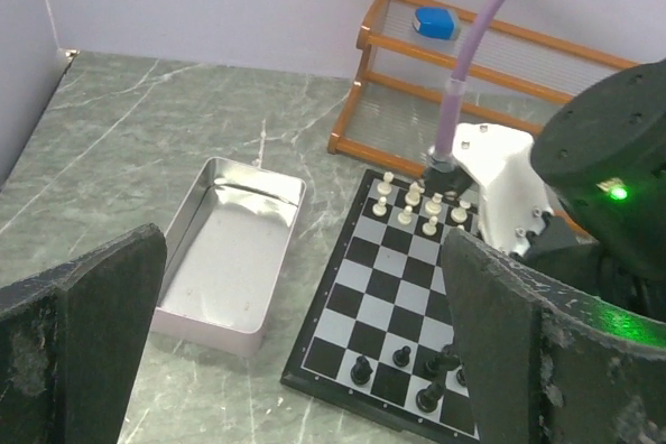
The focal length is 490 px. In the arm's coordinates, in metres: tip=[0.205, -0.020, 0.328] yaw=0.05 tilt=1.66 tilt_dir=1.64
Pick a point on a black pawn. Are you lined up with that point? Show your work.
Black pawn: pixel (360, 371)
Spot straight below the gripper: below the picture
Offset right in the picture ≈ 0.089 m
Offset up in the picture ≈ 0.085 m
Picture right, in the arm's axes = (cos(yaw), sin(yaw)) = (cos(0.05), sin(0.05)) = (0.999, 0.050)
Picture up, in the arm's axes = (-sin(yaw), cos(yaw)) = (-0.050, 0.999)
Move = offset right × picture right + offset up × picture up = 0.089 × (0.999, 0.050) + 0.085 × (-0.050, 0.999) = (0.085, 0.089) m
Target = tip + move = (0.205, -0.020) + (0.085, 0.089) = (0.290, 0.069) m
Distance to move = √(0.085² + 0.089²) = 0.123 m
Lined up (within 0.02 m)? 0.123 ≥ 0.02, so no
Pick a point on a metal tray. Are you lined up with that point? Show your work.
Metal tray: pixel (229, 233)
Spot straight below the gripper: below the picture
Offset right in the picture ≈ -0.046 m
Offset up in the picture ≈ 0.238 m
Picture right, in the arm's axes = (cos(yaw), sin(yaw)) = (cos(0.05), sin(0.05)) = (0.999, 0.050)
Picture up, in the arm's axes = (-sin(yaw), cos(yaw)) = (-0.050, 0.999)
Move = offset right × picture right + offset up × picture up = -0.046 × (0.999, 0.050) + 0.238 × (-0.050, 0.999) = (-0.058, 0.235) m
Target = tip + move = (0.205, -0.020) + (-0.058, 0.235) = (0.147, 0.215) m
Distance to move = √((-0.058)² + 0.235²) = 0.242 m
Lined up (within 0.02 m)? 0.242 ≥ 0.02, so no
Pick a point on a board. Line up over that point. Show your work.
Board: pixel (377, 312)
Spot straight below the gripper: below the picture
Offset right in the picture ≈ 0.112 m
Offset up in the picture ≈ 0.149 m
Picture right, in the arm's axes = (cos(yaw), sin(yaw)) = (cos(0.05), sin(0.05)) = (0.999, 0.050)
Picture up, in the arm's axes = (-sin(yaw), cos(yaw)) = (-0.050, 0.999)
Move = offset right × picture right + offset up × picture up = 0.112 × (0.999, 0.050) + 0.149 × (-0.050, 0.999) = (0.104, 0.154) m
Target = tip + move = (0.205, -0.020) + (0.104, 0.154) = (0.309, 0.134) m
Distance to move = √(0.104² + 0.154²) = 0.186 m
Lined up already (within 0.02 m)? 0.186 ≥ 0.02, so no
